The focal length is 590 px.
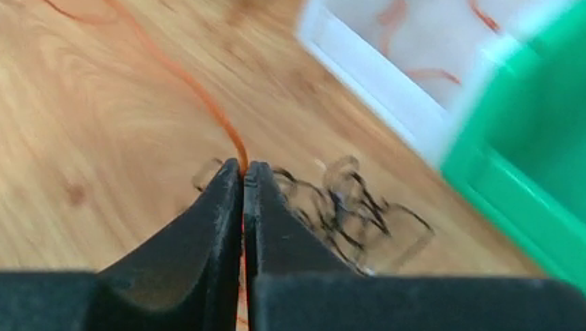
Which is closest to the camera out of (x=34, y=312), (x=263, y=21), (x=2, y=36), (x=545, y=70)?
(x=34, y=312)

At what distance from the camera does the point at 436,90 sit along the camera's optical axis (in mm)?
337

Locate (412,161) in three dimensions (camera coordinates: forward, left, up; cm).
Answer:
(32.6, -6.5, 0.3)

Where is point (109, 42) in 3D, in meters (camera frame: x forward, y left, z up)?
(0.434, 0.140, 0.093)

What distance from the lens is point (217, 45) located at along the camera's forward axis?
40.2cm

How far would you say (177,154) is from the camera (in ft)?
1.22

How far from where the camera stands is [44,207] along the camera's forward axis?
1.259ft

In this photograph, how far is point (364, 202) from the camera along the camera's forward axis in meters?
0.32

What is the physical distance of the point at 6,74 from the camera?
452 mm

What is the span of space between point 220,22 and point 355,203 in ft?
0.57

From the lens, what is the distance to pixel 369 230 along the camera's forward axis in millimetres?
316

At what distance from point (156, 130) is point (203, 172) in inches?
2.02

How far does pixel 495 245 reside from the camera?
0.29m

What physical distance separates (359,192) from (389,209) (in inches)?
0.75

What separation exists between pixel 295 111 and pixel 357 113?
1.55 inches

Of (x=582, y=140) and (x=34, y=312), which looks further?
(x=582, y=140)

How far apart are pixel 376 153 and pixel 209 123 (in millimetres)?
111

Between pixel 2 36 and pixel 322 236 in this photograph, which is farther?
pixel 2 36

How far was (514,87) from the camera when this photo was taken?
0.25 metres

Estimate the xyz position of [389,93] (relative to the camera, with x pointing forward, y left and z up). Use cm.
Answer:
(30.3, -4.9, 3.8)

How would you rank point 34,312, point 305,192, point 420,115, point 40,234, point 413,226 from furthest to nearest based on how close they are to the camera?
point 40,234 > point 305,192 > point 413,226 > point 420,115 > point 34,312

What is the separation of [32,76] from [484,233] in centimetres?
34.5

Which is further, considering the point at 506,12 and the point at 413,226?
the point at 506,12
